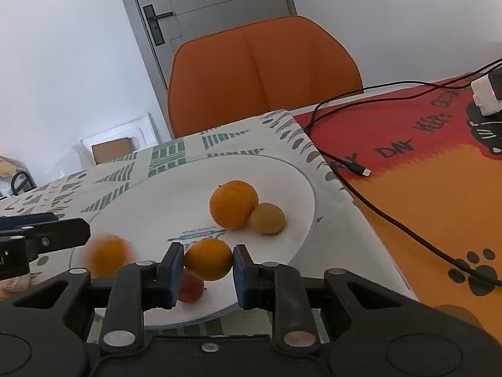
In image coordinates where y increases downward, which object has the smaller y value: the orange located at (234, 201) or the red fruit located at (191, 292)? the orange
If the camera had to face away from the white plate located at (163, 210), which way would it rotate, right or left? right
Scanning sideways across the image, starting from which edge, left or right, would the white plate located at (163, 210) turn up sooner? left
